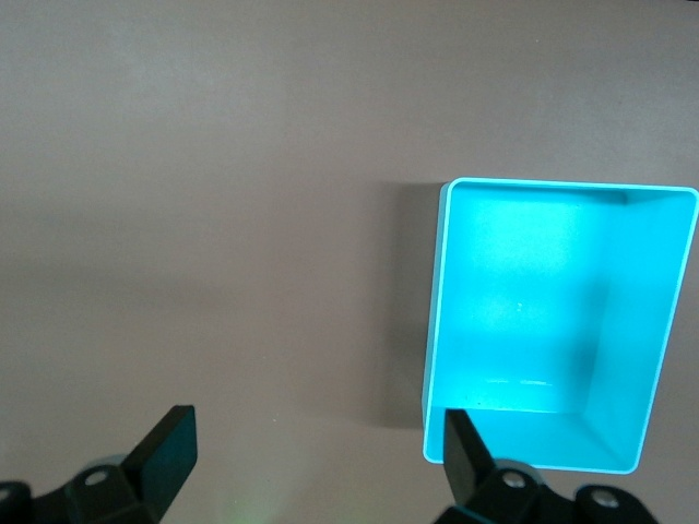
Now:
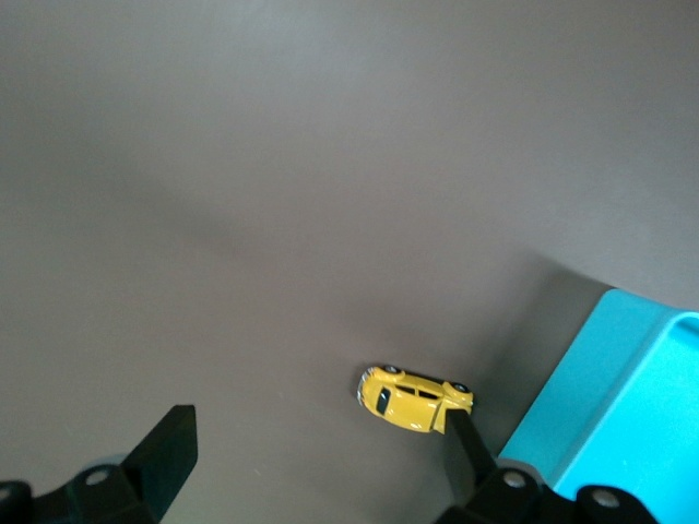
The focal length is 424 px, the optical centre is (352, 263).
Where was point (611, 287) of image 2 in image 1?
[442, 183]
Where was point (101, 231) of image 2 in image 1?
[98, 300]
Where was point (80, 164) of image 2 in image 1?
[65, 261]
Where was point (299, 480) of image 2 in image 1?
[307, 415]
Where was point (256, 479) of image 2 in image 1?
[277, 427]
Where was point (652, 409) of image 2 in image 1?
[522, 257]
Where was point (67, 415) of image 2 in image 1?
[133, 435]
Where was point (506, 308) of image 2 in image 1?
[383, 231]
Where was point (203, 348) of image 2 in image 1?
[199, 349]
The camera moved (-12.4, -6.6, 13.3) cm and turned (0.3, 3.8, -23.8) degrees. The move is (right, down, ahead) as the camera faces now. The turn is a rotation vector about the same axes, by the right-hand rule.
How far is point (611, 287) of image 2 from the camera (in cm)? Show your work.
Match in image 1: (442, 183)
Lens distortion: small
Without the rotation = (442, 183) rotated by (-0.3, -3.8, 23.8) degrees = (437, 223)
Shift in x = 437 - 611 = -174 px
Pixels from centre = 437 - 352 = 85 px
Depth = (focal length × move right - pixels from centre × move ahead) / shift = (424 × (-12.4) - 85 × 13.3) / (-174) = (-5257.6 - 1130.5) / (-174) = -6388.1 / (-174) = 36.7 cm
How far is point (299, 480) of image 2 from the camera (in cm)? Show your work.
Match in image 1: (307, 415)
Lens distortion: small
Without the rotation = (307, 415) rotated by (-0.3, -3.8, 23.8) degrees = (220, 382)
Shift in y = 382 - 480 = -98 px
Pixels from centre = 382 - 263 = 119 px
Depth = (focal length × move down - pixels from centre × move ahead) / shift = (424 × (-6.6) - 119 × 13.3) / (-98) = (-2798.4 - 1582.7) / (-98) = -4381.1 / (-98) = 44.7 cm
